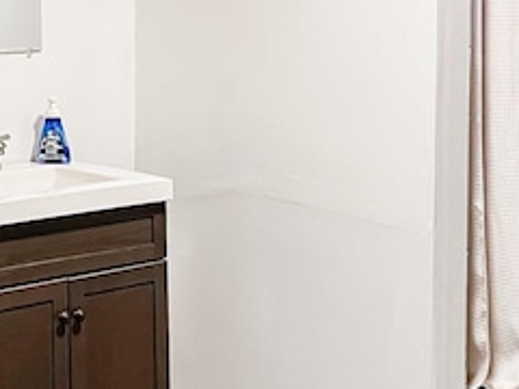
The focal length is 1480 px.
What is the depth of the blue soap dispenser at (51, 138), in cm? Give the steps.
Edges: (52, 102), (52, 165)
True size ≈ 17.4 cm
Size in pixels = 165 − 102 = 63 px
Depth = focal length × true size ÷ size in pixels = 1480 × 17.4 ÷ 63 = 408.8 cm
